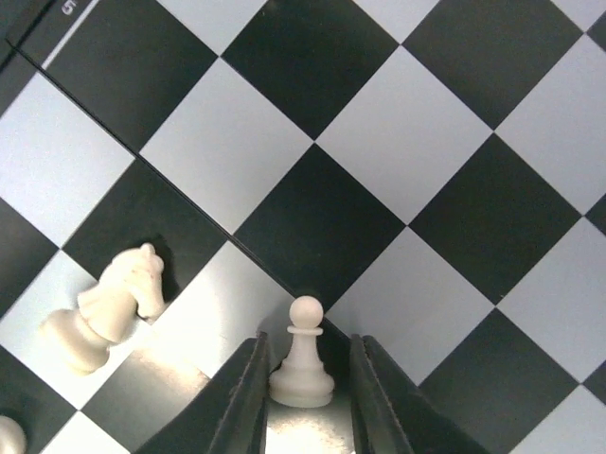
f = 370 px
depth reading for the white knight seen at (109, 307) ... 8.7 centimetres
depth reading for the upright white pawn seen at (303, 359) ... 9.0 centimetres
depth reading for point (62, 369) ... 9.9 centimetres
